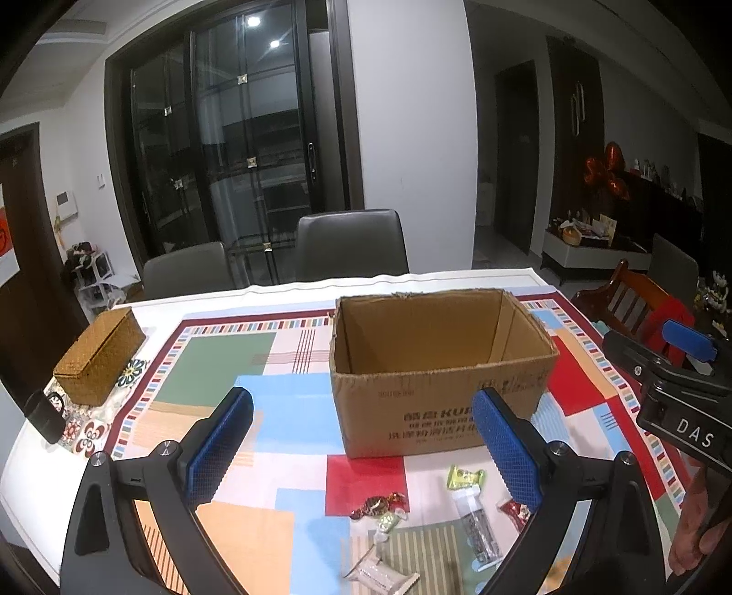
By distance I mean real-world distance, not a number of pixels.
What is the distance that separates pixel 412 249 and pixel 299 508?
1377mm

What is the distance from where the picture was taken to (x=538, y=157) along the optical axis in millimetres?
2009

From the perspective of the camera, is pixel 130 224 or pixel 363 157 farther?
pixel 130 224

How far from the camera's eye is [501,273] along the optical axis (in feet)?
2.36

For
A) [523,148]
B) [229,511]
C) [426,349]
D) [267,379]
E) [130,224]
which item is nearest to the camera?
[229,511]

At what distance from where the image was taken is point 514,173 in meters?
2.56

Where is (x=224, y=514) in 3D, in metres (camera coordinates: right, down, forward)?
(-0.170, 0.250, 0.249)

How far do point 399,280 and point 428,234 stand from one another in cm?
82.3

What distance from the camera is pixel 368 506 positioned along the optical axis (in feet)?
0.82

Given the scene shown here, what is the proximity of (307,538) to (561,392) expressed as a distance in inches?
16.61

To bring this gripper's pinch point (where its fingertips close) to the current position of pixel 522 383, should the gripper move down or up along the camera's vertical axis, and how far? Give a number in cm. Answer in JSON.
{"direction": "down", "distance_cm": 3.8}

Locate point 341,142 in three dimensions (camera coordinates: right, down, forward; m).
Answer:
(-0.107, -0.835, 1.213)

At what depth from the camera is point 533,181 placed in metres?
2.23

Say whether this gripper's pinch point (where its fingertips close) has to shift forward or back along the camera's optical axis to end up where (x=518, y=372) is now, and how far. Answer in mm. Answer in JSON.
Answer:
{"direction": "forward", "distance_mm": 106}

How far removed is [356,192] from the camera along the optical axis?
4.311ft

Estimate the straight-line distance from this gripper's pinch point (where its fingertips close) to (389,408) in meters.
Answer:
0.14

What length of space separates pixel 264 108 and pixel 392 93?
2.174 feet

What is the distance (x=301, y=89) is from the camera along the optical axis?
3.489 feet

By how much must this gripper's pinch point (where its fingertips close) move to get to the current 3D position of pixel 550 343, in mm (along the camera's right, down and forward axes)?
(200, 0, 120)

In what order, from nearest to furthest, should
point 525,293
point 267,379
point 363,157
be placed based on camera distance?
point 267,379 < point 525,293 < point 363,157

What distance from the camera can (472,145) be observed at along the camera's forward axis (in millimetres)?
1156

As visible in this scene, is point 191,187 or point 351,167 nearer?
point 351,167

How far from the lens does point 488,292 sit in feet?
1.16

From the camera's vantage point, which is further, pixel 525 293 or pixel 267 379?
pixel 525 293

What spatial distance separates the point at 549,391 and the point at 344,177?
1.31 meters

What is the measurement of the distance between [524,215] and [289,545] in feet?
10.56

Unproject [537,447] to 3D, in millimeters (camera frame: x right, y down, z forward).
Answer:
(52, 41, 65)
